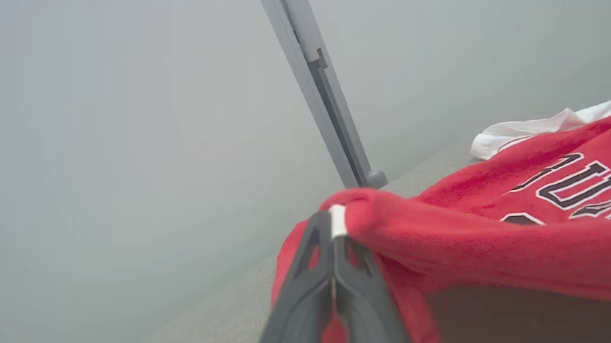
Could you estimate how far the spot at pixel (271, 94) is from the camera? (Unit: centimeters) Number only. 61.0
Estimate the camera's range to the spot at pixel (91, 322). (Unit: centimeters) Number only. 59.4
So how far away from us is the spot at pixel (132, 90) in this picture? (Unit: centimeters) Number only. 54.1
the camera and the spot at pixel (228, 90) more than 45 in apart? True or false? false
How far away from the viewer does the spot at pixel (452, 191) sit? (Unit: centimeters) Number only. 30.1
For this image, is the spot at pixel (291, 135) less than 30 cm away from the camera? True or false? false
